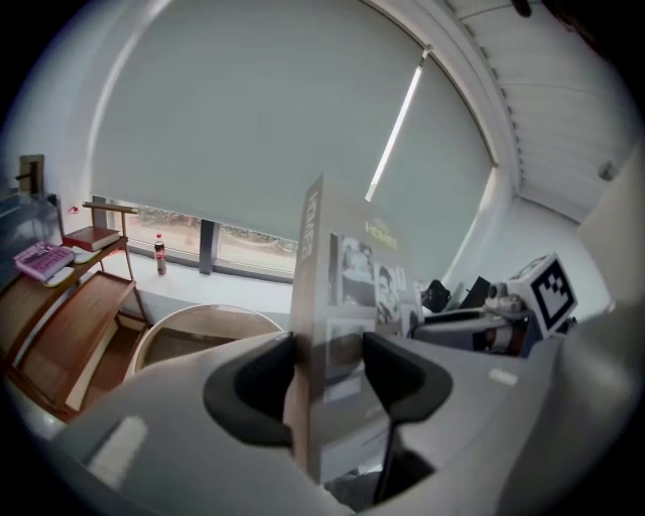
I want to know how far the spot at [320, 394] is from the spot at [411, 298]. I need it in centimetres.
About 11.7 cm

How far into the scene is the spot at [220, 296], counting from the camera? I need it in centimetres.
About 72.3 cm

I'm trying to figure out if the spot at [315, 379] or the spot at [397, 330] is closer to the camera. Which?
The spot at [315, 379]

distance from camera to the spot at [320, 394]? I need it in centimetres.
About 7.4 cm

